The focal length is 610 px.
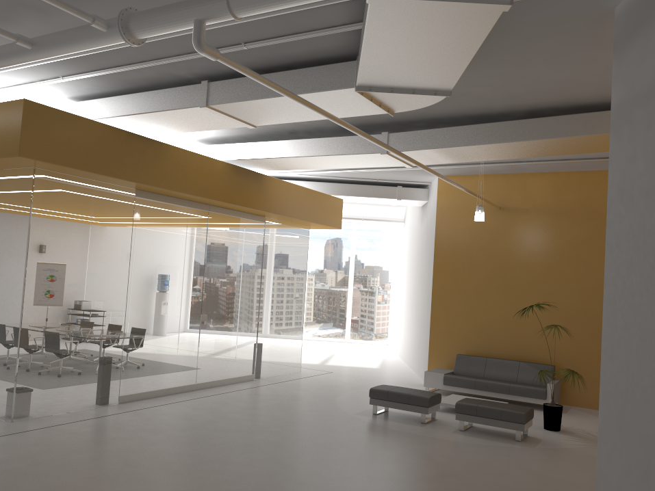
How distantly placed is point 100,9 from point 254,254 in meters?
6.73

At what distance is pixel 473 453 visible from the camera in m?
7.68

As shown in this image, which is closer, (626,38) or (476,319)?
(626,38)

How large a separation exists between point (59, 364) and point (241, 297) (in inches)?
159

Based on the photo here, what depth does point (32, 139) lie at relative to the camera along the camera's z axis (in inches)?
286

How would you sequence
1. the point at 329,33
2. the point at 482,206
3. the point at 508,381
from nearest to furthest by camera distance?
1. the point at 329,33
2. the point at 482,206
3. the point at 508,381

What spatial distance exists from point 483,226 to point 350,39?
736cm

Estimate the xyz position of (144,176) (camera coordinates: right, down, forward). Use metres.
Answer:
(-2.67, -1.00, 8.82)

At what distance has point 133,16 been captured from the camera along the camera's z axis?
4946 millimetres

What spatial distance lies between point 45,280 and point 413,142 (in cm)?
542

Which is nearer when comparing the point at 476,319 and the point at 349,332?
the point at 476,319

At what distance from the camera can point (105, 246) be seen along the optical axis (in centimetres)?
885

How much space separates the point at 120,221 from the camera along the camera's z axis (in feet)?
29.8

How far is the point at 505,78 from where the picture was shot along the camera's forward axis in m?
7.01

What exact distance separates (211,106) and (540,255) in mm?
7500

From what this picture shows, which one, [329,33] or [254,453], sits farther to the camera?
[254,453]

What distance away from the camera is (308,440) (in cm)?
778

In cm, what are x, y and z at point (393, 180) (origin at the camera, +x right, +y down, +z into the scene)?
(154, -150, 1410)

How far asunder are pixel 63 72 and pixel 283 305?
6.69 metres

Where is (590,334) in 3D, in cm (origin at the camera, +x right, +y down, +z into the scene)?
(494, 167, 1147)

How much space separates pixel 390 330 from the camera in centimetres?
2059

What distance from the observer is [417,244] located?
51.1 feet

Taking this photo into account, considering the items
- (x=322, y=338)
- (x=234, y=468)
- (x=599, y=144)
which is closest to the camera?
(x=234, y=468)
